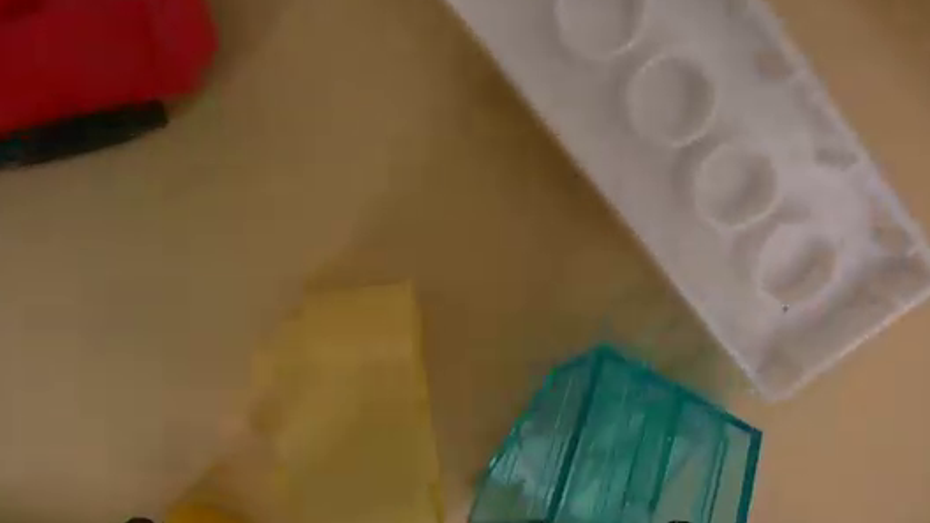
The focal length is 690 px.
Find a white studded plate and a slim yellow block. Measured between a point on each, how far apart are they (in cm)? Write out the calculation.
White studded plate: at (670, 103), depth ≈ 9.9 cm
Slim yellow block: at (361, 472), depth ≈ 9.5 cm
Offset in the image plane ≈ 6.9 cm
Depth offset = 9.9 − 9.5 = 0.4 cm
Total distance = √(offset in the image plane² + depth offset²) = √(6.9² + 0.4²) = 6.9 cm
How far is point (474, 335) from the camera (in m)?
0.12
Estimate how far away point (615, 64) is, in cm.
9.8
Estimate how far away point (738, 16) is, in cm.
9.6
